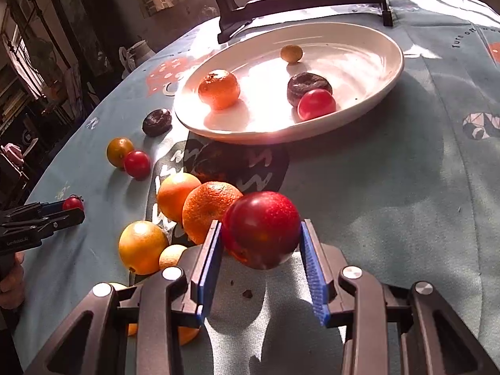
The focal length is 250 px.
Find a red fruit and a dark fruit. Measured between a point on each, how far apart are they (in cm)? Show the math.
Red fruit: pixel (261, 224), depth ≈ 10.3 cm
Dark fruit: pixel (157, 123), depth ≈ 28.7 cm
Gap across the image ≈ 15.5 cm
Depth gap = 28.7 − 10.3 = 18.4 cm
Distance = √(gap across the image² + depth gap²) = √(15.5² + 18.4²) = 24.1 cm
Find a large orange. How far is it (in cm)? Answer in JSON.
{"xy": [210, 200], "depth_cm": 14.3}
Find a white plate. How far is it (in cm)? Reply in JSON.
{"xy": [360, 61], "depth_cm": 25.4}
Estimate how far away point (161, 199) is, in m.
0.171
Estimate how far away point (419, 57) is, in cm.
23.2
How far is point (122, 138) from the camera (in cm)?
26.8
